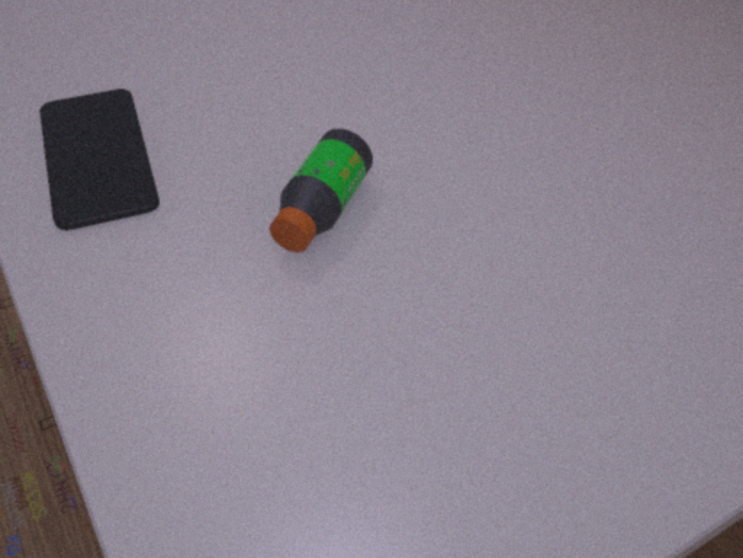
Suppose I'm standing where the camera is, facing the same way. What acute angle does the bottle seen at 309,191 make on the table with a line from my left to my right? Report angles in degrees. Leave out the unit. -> 67
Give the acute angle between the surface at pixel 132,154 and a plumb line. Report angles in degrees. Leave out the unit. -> 90
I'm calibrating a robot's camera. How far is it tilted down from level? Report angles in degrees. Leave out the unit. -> 49
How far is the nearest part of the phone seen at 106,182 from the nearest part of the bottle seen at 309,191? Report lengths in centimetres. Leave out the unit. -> 9.6
